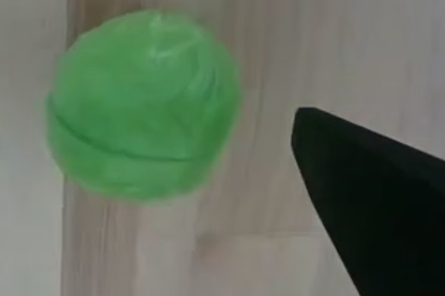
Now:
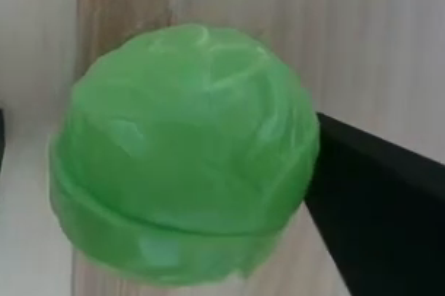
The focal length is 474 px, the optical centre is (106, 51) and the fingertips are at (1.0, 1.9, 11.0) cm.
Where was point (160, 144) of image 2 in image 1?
[118, 94]
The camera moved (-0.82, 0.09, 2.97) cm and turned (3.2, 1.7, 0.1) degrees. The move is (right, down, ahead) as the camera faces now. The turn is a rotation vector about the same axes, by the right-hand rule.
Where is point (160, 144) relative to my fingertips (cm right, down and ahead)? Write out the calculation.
In image 1: (118, 94)
Lens distortion: small
Corrected for the turn = (118, 94) rotated by (-3.2, -1.7, -0.1) degrees = (104, 121)
Disparity in x = 104 − 160 = -56 px
Pixels from centre = 104 − 106 = -2 px
Depth = (focal length × move right − pixels from centre × move ahead) ÷ disparity = (474 × (-0.82) − (-2) × 2.97) ÷ (-56) = (-388.68 − (-5.94)) ÷ (-56) = -382.74 ÷ (-56) = 6.8 cm
Right of the camera = (x − centre x) × depth ÷ focal length = (160 − 106) × 6.8 ÷ 474 = 0.8 cm
Down from the camera = (y − centre y) × depth ÷ focal length = (144 − 51) × 6.8 ÷ 474 = 1.3 cm
Offset = (right, down, depth) − fingertips = (0.8, 1.3, 6.8) − (1.0, 1.9, 11.0) = (-0.2, -0.6, -4.2) cm
Would closing now pinch that exact spot? no
